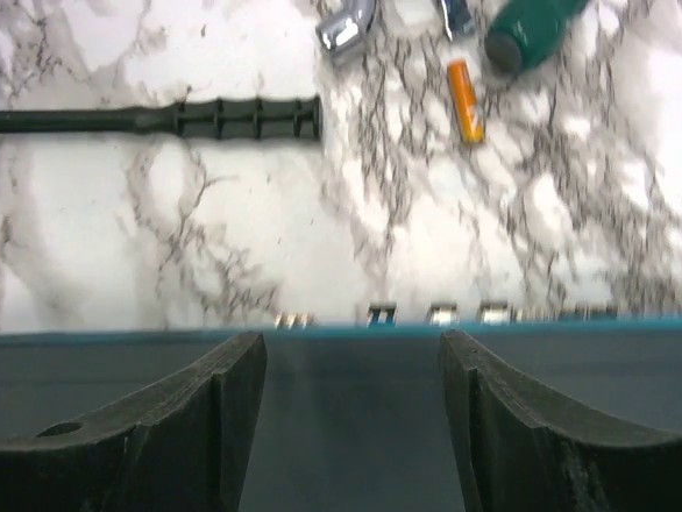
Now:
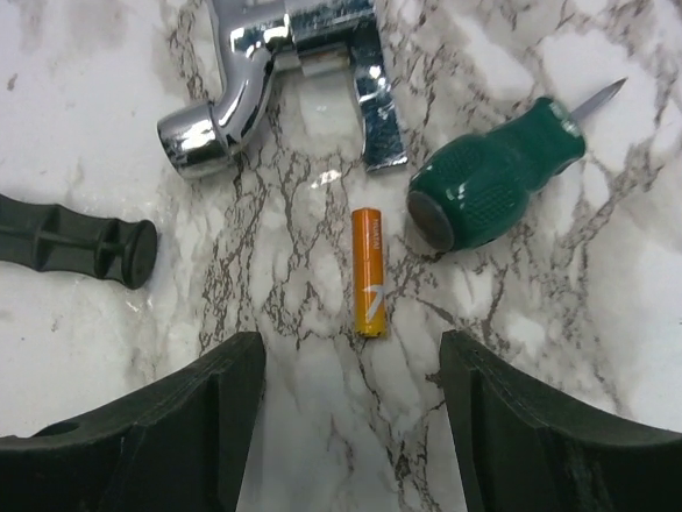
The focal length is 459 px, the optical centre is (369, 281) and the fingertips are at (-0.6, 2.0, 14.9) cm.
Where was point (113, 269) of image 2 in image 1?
[302, 130]
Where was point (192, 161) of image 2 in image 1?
[340, 49]
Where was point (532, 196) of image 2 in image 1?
[567, 26]
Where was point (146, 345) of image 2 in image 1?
[328, 179]
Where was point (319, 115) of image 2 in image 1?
[409, 10]
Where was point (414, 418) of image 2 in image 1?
[513, 193]
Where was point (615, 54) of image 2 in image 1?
out of view
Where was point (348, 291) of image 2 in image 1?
[452, 121]
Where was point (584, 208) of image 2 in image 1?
[603, 36]
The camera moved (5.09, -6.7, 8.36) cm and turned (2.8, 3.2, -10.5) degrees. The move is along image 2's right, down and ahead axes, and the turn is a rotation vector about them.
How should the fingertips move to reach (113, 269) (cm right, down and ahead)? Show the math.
In image 1: (302, 130)
Lens distortion: small
Corrected for the turn = (302, 130) rotated by (-2.8, -3.2, 10.5) degrees = (303, 141)
Parallax in x = 303 - 113 = 190 px
Pixels from centre = 303 - 369 = -66 px
Depth = (focal length × move right - pixels from centre × move ahead) / parallax = (459 × 5.09 - (-66) × 8.36) / 190 = (2336.31 - (-551.76)) / 190 = 2888.07 / 190 = 15.2 cm
Right of the camera = (x - centre x) × depth / focal length = (113 - 369) × 15.2 / 459 = -8.5 cm
Down from the camera = (y - centre y) × depth / focal length = (269 - 281) × 15.2 / 459 = -0.4 cm
Offset = (right, down, depth) - fingertips = (-8.5, -0.4, 15.2) - (-0.6, 2.0, 14.9) = (-7.9, -2.4, 0.3) cm
Between the fingers? no
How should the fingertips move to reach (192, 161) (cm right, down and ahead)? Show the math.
In image 1: (340, 49)
Lens distortion: small
Corrected for the turn = (340, 49) rotated by (-2.8, -3.2, 10.5) degrees = (355, 72)
Parallax in x = 355 - 192 = 163 px
Pixels from centre = 355 - 369 = -14 px
Depth = (focal length × move right - pixels from centre × move ahead) / parallax = (459 × 5.09 - (-14) × 8.36) / 163 = (2336.31 - (-117.04)) / 163 = 2453.35 / 163 = 15.1 cm
Right of the camera = (x - centre x) × depth / focal length = (192 - 369) × 15.1 / 459 = -5.8 cm
Down from the camera = (y - centre y) × depth / focal length = (161 - 281) × 15.1 / 459 = -3.9 cm
Offset = (right, down, depth) - fingertips = (-5.8, -3.9, 15.1) - (-0.6, 2.0, 14.9) = (-5.2, -5.9, 0.2) cm
Between the fingers? no
